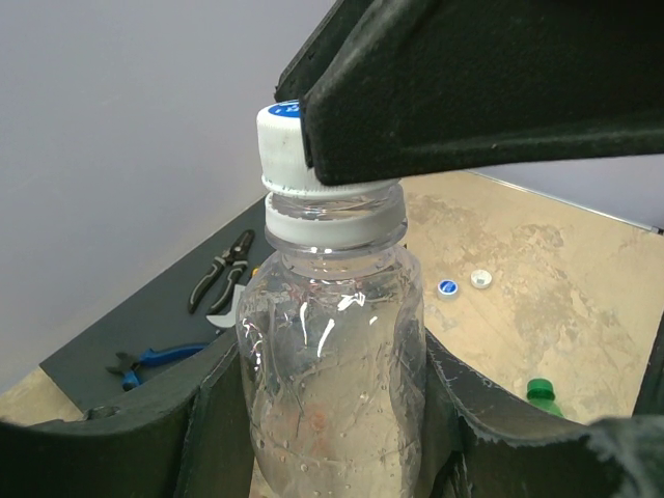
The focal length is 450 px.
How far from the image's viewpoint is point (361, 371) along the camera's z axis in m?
0.093

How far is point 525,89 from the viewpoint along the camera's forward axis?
6.6 cm

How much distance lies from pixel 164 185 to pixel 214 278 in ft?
0.575

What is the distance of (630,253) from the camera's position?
2.265 ft

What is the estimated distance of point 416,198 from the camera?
843 millimetres

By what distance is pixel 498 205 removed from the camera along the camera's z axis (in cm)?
80.2

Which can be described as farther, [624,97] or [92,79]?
[92,79]

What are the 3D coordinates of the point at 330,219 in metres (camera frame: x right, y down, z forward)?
(0.000, -0.006, 0.090)

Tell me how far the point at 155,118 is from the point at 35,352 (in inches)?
14.76

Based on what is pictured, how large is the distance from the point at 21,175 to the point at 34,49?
14.9cm

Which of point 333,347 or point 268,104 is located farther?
point 268,104

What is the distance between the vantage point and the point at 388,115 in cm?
6.6

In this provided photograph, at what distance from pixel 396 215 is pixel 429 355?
3.5cm

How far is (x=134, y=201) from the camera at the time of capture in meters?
0.692

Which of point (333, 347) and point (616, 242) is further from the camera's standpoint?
point (616, 242)

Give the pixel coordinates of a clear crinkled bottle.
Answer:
(328, 311)

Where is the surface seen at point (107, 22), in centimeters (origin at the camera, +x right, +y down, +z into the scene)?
(-28.0, -28.3, 57.2)

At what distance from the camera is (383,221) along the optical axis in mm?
92
